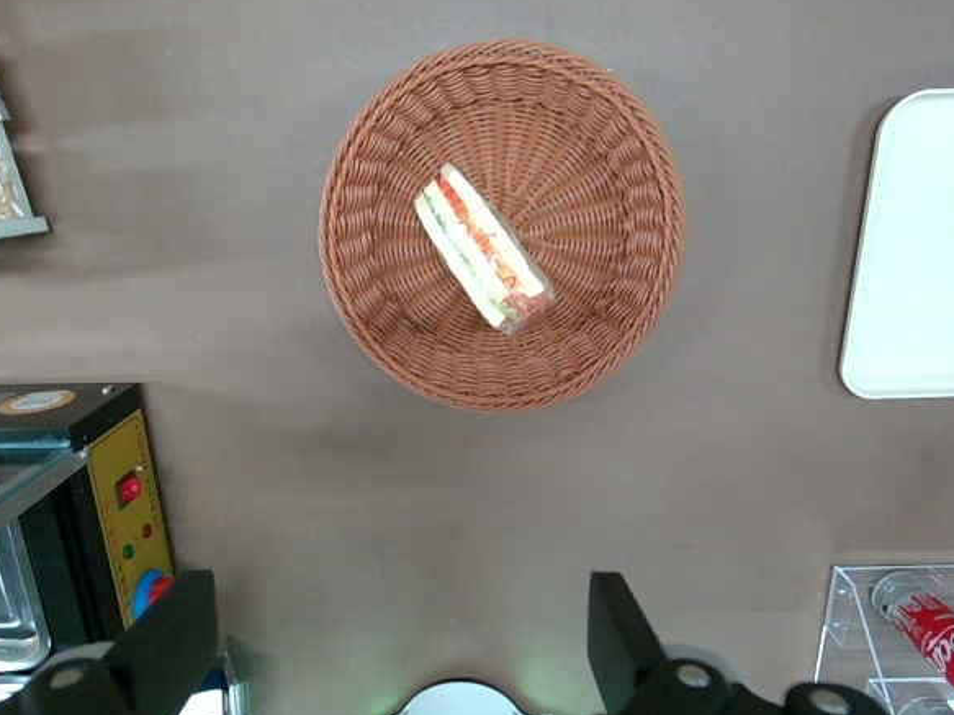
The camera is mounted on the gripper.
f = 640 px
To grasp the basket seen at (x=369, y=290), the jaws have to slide left.
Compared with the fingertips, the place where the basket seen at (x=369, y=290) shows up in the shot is higher.
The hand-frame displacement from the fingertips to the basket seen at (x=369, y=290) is 2.4 inches to the left, 2.5 inches up and 16.1 inches forward.
